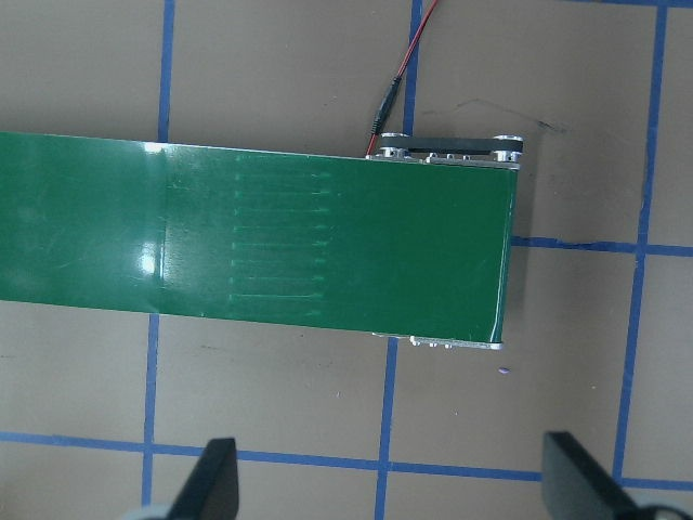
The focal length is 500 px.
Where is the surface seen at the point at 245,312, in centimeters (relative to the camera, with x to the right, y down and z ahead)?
(-9.2, 4.7, 43.8)

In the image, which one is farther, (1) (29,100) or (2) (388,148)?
(1) (29,100)

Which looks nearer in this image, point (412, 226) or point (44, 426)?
point (412, 226)

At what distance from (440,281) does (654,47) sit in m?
0.317

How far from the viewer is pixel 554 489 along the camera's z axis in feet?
0.449

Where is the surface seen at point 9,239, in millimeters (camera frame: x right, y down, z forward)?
(-302, -17, 440)

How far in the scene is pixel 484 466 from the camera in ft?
1.698

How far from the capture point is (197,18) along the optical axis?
49.2 cm

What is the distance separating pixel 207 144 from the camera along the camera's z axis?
0.499 metres

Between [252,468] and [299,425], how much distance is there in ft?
0.224

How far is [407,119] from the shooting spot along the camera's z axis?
1.617ft

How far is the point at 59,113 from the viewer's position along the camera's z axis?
501mm

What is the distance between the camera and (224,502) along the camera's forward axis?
13.0 cm

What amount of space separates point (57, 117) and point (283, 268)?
0.287 metres

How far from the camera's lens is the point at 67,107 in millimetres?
501

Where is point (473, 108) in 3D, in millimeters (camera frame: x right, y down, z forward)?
(120, -148, 491)

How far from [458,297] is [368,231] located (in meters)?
0.097

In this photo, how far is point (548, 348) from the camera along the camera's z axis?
0.507 meters

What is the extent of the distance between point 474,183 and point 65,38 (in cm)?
42.5

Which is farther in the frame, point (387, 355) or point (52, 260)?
point (387, 355)

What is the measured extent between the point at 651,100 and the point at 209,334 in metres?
0.497
